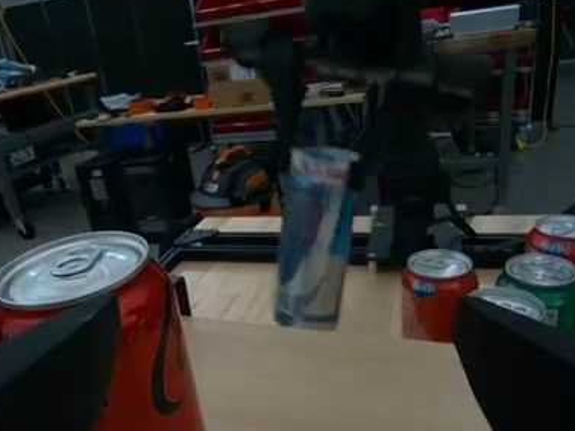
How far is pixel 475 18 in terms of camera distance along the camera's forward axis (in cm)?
244.1

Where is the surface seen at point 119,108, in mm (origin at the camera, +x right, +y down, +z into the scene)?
(-1064, -673, 3046)

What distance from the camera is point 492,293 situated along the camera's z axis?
0.399 meters

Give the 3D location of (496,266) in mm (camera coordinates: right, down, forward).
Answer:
(273, 68, 666)

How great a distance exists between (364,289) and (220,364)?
38.4cm

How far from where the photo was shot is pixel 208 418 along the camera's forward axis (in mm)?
265

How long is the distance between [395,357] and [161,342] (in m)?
0.184

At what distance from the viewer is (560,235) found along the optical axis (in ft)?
1.576

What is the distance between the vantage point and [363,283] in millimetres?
681

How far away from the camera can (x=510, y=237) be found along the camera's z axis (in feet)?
2.344

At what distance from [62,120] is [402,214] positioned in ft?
11.573

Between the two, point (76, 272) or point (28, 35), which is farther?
point (28, 35)

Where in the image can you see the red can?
(122, 368)

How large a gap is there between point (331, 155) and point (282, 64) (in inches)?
2.78

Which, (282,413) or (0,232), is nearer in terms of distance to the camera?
(282,413)

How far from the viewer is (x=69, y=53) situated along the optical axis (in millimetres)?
4235

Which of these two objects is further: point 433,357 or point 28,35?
point 28,35

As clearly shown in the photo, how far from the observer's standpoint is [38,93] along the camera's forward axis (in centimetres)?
343.9
